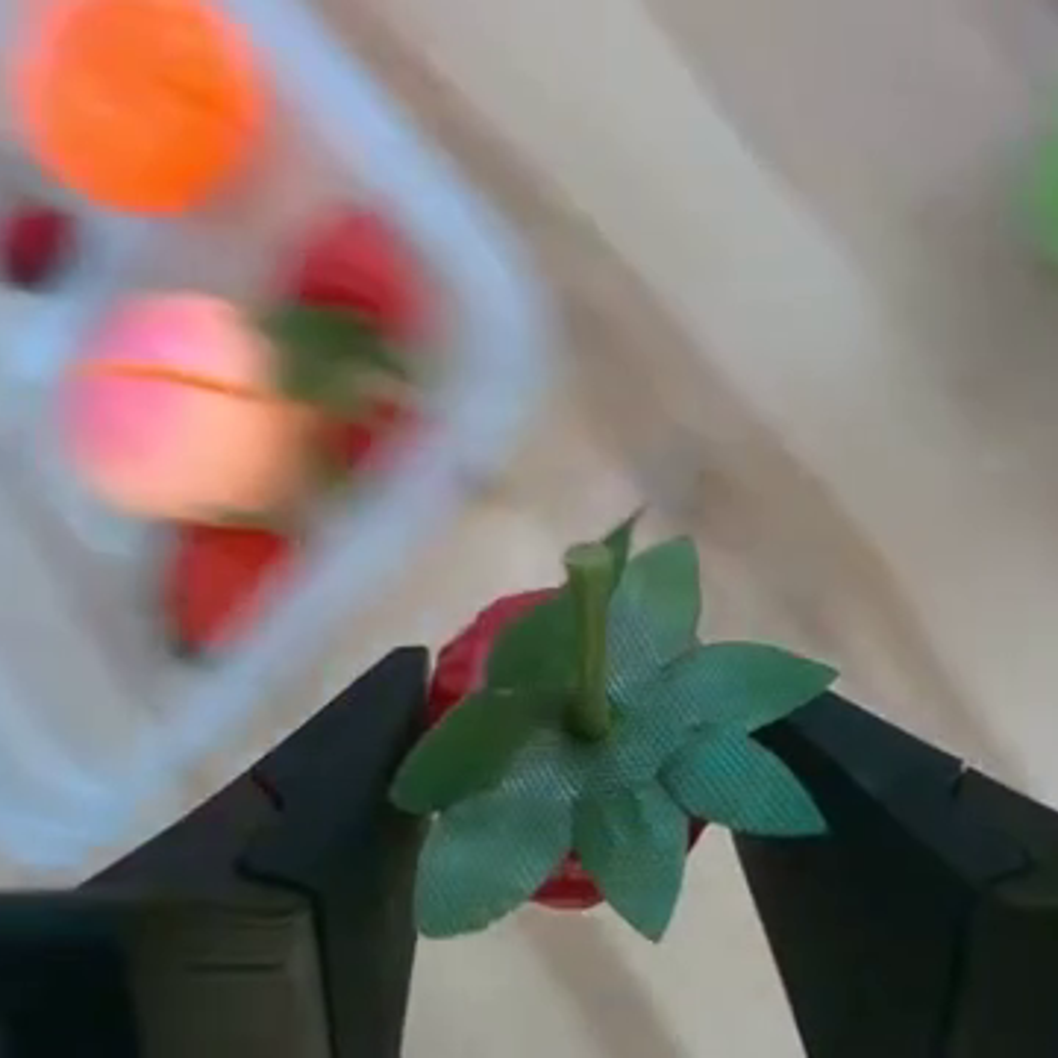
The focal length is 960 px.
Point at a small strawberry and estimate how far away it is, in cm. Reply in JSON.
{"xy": [357, 274], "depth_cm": 21.3}
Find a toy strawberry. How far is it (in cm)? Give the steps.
Pixel: (586, 753)
Opposite edges: (418, 871), (762, 646)
Apparent span = √((762 − 418)² + (871 − 646)²) = 411 px
Real span ≈ 3.6 cm
Distance = focal length × real span ÷ apparent span = 960 × 3.6 ÷ 411 = 8.4 cm
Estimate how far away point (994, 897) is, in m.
0.06
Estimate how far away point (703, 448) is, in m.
0.21
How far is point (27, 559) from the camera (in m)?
0.28
